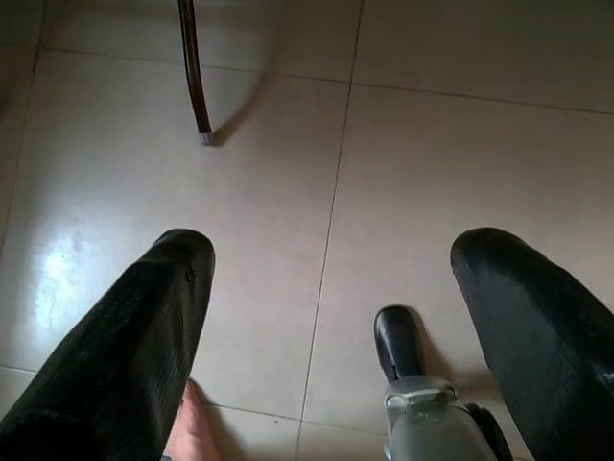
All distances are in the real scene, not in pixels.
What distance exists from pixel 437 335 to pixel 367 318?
0.385 ft

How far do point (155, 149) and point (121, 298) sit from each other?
0.650m

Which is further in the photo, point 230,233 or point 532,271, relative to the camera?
point 230,233

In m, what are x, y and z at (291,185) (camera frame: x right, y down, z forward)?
(-0.034, -0.073, 0.643)

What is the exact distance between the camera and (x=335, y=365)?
635 millimetres

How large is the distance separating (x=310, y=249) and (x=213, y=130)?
0.847 ft

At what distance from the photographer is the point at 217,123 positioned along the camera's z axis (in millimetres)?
650

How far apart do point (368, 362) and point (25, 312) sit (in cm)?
59.7

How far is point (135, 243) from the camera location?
0.655 metres

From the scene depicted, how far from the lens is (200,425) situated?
0.619 metres

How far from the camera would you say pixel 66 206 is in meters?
0.669

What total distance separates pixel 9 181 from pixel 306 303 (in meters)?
0.571

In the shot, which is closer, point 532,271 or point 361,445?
point 532,271

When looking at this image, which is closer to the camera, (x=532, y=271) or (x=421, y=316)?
(x=532, y=271)

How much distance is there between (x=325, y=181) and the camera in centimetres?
64.2

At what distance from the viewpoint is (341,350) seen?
25.00 inches

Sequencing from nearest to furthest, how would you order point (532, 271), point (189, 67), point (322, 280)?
1. point (532, 271)
2. point (189, 67)
3. point (322, 280)

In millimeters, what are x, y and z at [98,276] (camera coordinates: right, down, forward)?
(-367, 80, 663)

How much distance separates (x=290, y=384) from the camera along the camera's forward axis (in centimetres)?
63.6

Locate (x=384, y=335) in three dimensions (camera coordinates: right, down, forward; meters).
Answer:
(0.114, 0.166, 0.607)

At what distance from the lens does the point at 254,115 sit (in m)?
0.648

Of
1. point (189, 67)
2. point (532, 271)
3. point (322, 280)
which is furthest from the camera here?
point (322, 280)

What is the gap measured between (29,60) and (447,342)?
2.911 feet
